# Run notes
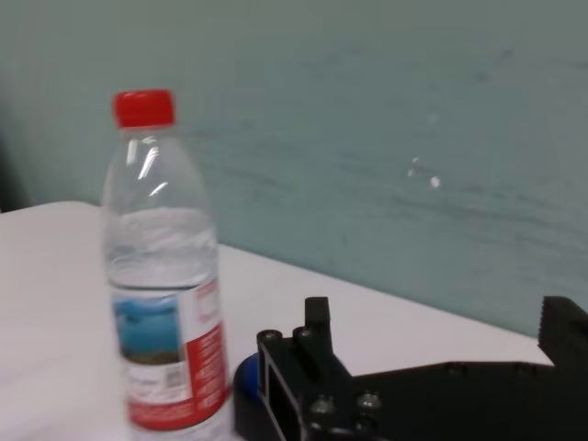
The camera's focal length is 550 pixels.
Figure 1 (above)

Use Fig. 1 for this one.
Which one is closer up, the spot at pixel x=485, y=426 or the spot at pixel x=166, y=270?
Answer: The spot at pixel x=485, y=426
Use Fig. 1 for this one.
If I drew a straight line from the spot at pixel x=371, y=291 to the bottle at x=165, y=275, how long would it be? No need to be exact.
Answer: 327mm
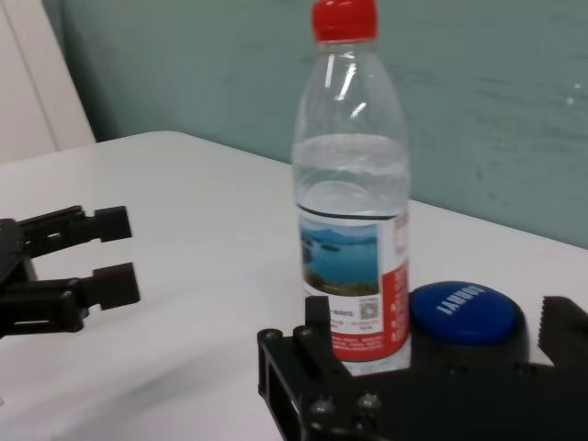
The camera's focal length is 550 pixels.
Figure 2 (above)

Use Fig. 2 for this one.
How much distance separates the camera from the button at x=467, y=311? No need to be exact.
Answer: 318mm
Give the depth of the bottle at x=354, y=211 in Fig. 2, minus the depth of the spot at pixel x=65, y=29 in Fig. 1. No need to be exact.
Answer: -611mm
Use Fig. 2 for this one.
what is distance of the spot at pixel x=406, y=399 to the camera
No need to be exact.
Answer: 109mm
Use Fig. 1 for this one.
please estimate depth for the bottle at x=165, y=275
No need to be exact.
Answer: 302mm
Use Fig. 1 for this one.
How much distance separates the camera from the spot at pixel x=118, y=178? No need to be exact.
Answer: 301mm
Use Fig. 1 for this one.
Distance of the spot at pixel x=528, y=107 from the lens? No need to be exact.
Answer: 435mm
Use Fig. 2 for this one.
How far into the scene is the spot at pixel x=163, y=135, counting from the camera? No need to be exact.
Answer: 1097mm
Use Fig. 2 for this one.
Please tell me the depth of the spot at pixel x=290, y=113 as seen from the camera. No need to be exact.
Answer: 783mm
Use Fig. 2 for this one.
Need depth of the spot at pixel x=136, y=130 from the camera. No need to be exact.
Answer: 1222mm
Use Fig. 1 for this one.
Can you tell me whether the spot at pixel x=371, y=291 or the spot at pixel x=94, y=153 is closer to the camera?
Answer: The spot at pixel x=371, y=291
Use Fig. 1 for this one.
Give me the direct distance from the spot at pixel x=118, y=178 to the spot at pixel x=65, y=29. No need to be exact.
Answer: 709mm
